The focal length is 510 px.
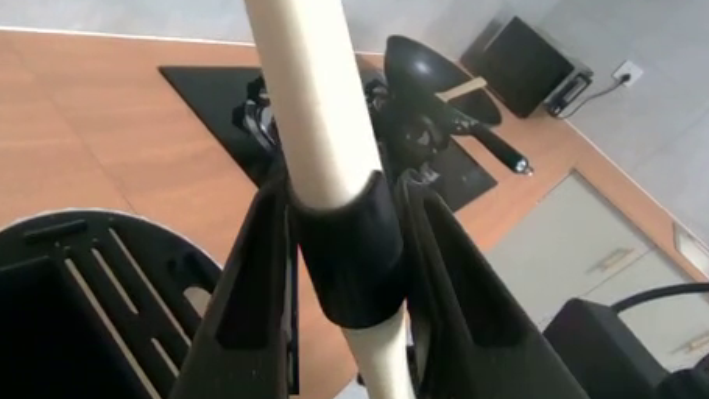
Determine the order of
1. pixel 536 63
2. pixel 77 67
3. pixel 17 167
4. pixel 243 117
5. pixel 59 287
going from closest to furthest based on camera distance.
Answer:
pixel 59 287, pixel 17 167, pixel 77 67, pixel 243 117, pixel 536 63

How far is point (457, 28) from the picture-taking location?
1656 mm

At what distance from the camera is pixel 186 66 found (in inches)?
30.24

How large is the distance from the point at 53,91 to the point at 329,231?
591mm

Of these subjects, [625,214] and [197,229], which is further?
[625,214]

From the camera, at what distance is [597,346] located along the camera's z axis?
0.544 ft

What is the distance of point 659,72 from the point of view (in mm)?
1953

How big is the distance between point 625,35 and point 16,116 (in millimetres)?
2066

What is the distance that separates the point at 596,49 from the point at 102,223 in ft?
7.084

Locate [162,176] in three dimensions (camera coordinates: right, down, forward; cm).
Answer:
(-22.4, -2.6, 57.5)

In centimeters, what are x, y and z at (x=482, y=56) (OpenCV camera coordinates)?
(42.7, -48.6, 180.4)

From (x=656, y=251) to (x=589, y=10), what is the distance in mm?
948

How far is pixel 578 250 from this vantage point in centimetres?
178.3

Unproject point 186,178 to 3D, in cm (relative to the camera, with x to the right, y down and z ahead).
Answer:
(-20.4, -2.5, 59.8)

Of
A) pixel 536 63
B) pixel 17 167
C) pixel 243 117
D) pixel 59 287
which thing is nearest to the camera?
pixel 59 287

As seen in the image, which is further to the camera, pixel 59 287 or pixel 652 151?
pixel 652 151

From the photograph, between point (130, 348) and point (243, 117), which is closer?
point (130, 348)

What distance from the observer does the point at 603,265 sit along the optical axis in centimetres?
176.4

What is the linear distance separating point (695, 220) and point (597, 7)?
86.9cm

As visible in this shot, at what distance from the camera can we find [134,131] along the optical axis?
59.9 cm

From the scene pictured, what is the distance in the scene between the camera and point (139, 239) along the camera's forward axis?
0.235 m

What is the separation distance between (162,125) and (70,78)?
119 mm

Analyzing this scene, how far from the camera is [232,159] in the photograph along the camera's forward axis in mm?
683
